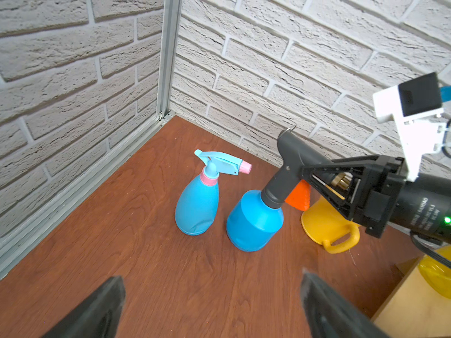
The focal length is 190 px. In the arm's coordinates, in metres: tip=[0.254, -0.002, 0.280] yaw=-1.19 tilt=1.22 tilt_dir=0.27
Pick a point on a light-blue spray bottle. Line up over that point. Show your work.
Light-blue spray bottle: at (196, 208)
Going straight down, the gripper lands at: (162, 332)
Offset right in the image ≈ 0.024 m
Offset up in the image ≈ 0.160 m
Image right, in the arm's axes = (cos(yaw), sin(yaw)) = (cos(-1.19), sin(-1.19)) = (0.372, -0.928)
Image up, in the arm's axes = (-sin(yaw), cos(yaw)) = (0.928, 0.372)
Move = offset right × image right + offset up × image up = 0.024 × (0.372, -0.928) + 0.160 × (0.928, 0.372) = (0.157, 0.037) m
New position = tip + move = (0.254, -0.002) + (0.157, 0.037) = (0.411, 0.035) m
Distance to move = √(0.157² + 0.037²) = 0.161 m
Lined up already (within 0.02 m)? 0.161 ≥ 0.02, so no
